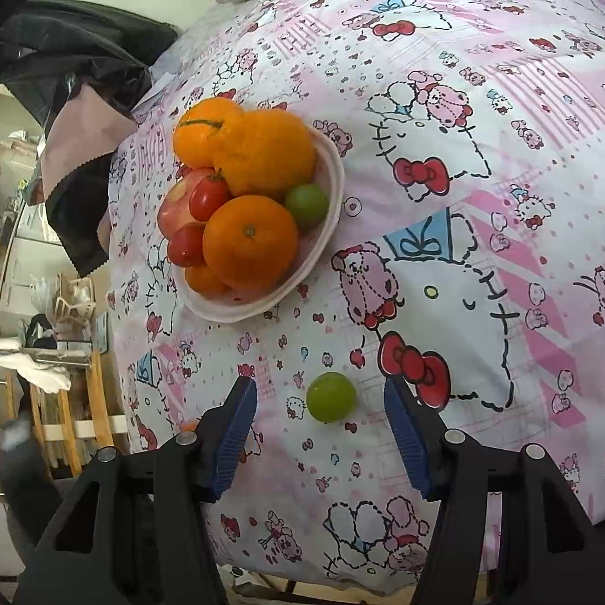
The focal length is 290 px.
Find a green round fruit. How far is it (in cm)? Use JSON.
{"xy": [330, 397], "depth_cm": 17.6}
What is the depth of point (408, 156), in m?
0.193
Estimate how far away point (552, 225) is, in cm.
13.1
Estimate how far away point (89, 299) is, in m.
1.632
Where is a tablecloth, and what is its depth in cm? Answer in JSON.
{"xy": [518, 233], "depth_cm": 14.6}
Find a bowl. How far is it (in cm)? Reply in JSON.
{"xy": [327, 219], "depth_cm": 20.2}
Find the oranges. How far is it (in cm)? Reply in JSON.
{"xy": [250, 242], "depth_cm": 17.2}
